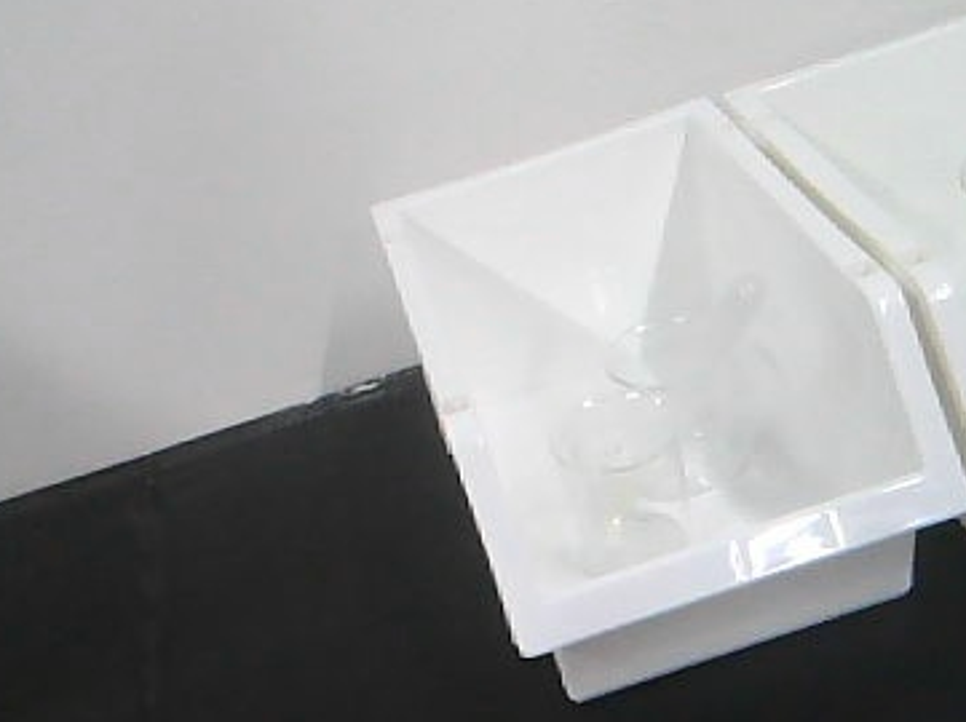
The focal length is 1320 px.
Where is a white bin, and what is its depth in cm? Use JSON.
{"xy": [528, 263], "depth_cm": 59.8}
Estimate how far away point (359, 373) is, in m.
0.689
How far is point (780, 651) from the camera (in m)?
0.475
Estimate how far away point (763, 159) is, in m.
0.529
